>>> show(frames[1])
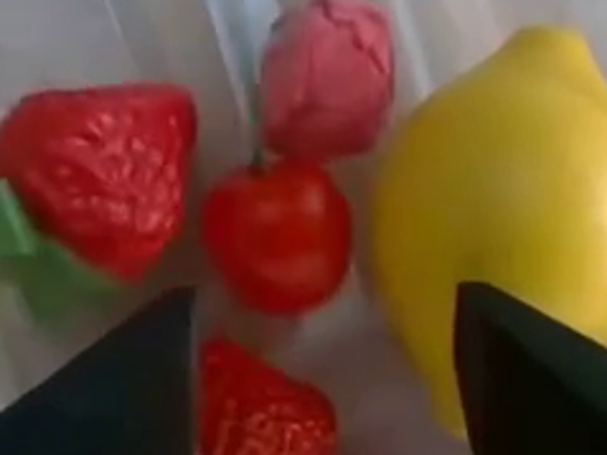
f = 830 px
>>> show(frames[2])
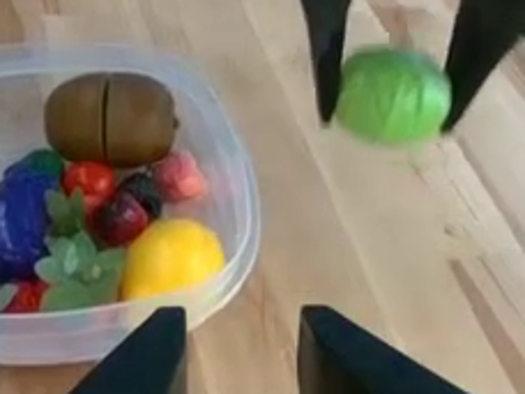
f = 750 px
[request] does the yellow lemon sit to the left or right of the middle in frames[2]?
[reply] Left
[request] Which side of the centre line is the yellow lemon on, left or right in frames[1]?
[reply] Right
